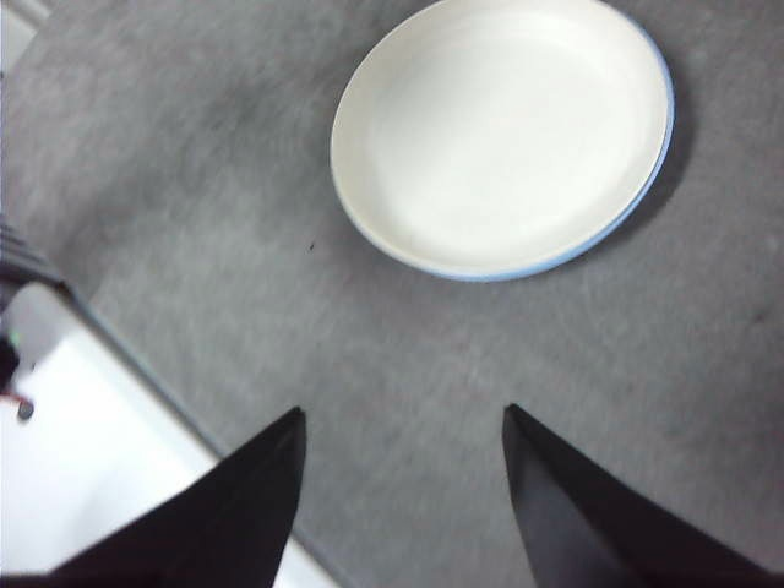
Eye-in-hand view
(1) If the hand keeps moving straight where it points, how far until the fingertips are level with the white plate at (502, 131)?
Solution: 27.5 centimeters.
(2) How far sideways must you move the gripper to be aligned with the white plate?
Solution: 6.6 centimeters right.
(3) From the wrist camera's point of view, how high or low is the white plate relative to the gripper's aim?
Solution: 3.9 centimeters up.
